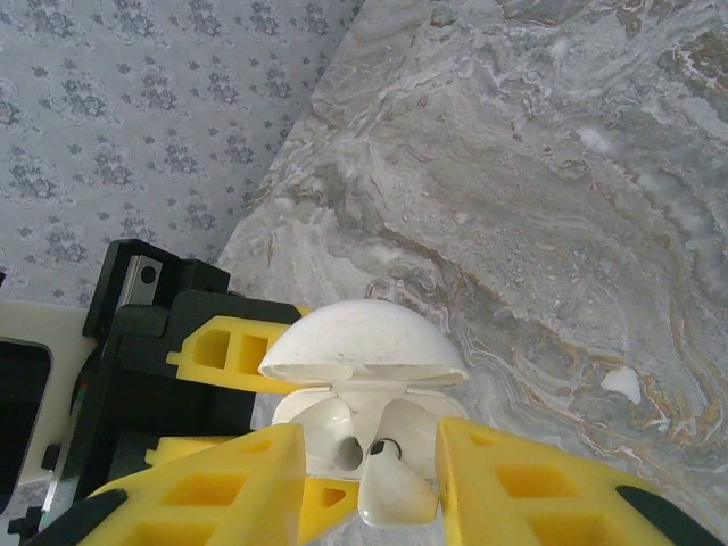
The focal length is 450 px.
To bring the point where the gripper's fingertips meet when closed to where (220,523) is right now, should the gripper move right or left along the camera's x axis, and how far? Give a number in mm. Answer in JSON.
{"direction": "left", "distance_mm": 20}

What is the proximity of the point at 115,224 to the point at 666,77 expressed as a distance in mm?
619

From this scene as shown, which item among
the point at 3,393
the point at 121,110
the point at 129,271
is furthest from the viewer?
the point at 121,110

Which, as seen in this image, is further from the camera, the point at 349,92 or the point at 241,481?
the point at 349,92

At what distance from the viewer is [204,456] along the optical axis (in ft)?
0.245

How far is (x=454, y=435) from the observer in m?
0.081

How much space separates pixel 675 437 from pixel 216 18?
667 millimetres

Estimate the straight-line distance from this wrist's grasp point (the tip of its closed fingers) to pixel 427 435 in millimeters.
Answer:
14

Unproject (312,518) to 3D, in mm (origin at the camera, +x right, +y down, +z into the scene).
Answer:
(-13, 61, 110)

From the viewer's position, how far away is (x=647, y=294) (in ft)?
0.866

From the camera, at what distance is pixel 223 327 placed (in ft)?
0.417

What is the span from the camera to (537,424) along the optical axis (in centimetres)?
27.5

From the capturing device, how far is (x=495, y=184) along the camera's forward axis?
370mm

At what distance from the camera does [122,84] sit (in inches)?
21.63

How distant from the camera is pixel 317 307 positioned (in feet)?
1.488

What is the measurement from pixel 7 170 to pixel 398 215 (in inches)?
17.93

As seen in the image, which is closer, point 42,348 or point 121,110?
point 42,348

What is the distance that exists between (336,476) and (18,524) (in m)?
0.374

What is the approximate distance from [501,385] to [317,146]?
1.314 ft

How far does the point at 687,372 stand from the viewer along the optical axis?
0.237m

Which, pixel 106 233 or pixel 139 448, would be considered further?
pixel 106 233

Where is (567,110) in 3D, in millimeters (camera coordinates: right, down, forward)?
(161, -130, 352)

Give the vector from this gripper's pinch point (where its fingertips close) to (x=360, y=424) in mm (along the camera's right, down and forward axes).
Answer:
(-2, 0, 9)

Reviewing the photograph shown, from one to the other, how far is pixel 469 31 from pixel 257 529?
0.521 metres

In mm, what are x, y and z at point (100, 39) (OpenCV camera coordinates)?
(-315, -279, 523)

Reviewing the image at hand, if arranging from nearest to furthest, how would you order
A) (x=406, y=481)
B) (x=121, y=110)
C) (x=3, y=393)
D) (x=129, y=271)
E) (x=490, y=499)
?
(x=490, y=499), (x=406, y=481), (x=3, y=393), (x=129, y=271), (x=121, y=110)

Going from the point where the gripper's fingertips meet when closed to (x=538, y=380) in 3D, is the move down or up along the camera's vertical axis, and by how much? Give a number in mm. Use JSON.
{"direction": "down", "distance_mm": 34}
